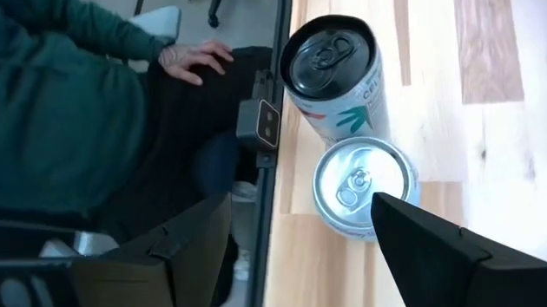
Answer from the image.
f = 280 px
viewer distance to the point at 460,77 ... 0.269 metres
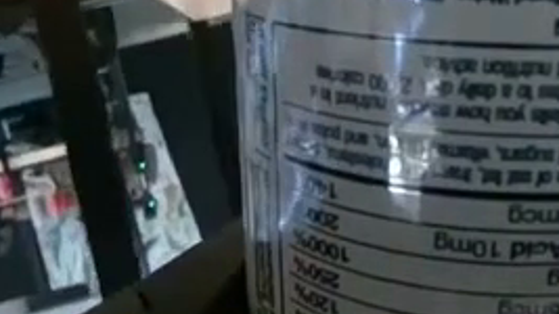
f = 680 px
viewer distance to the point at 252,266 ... 0.079 metres
